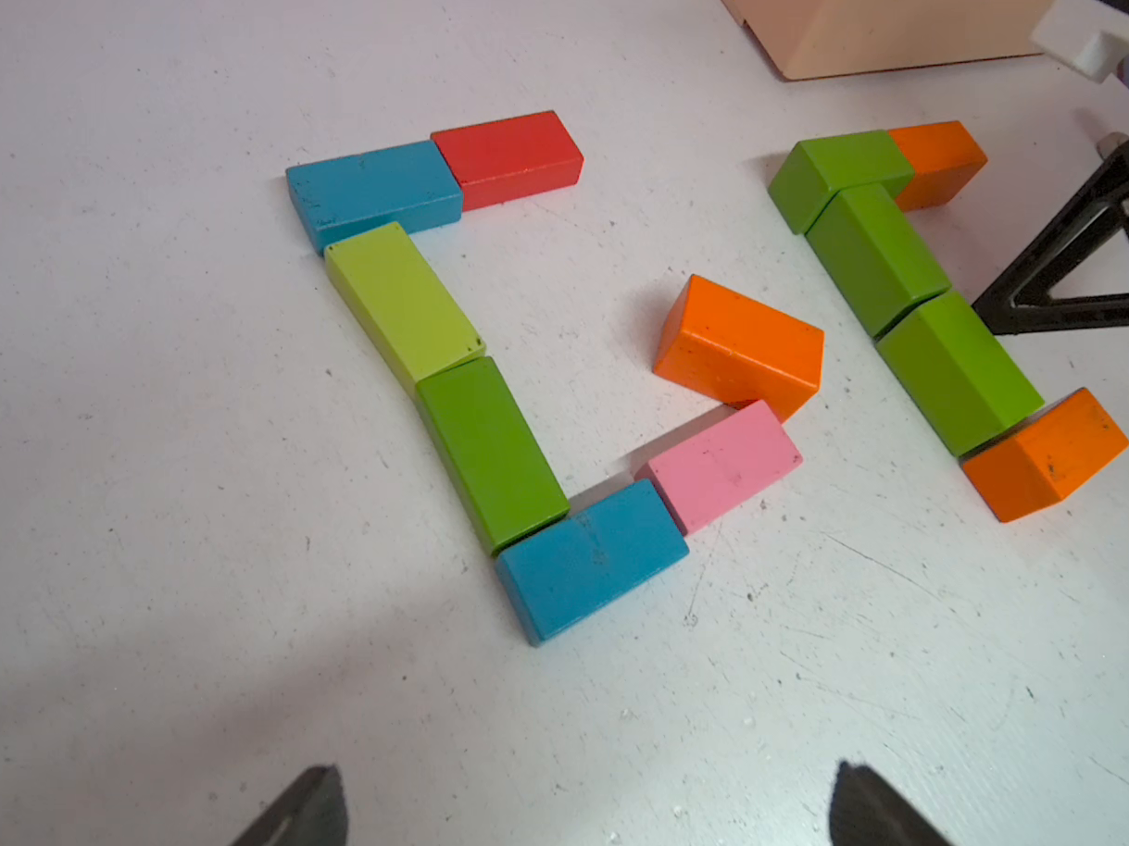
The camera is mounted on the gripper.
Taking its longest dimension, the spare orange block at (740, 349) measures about 0.064 m.
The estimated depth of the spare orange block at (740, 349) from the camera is 0.236 m.
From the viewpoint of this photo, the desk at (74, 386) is 0.196 m away.
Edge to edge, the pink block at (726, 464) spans 0.029 m.
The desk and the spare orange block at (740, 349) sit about 0.225 m from each other.
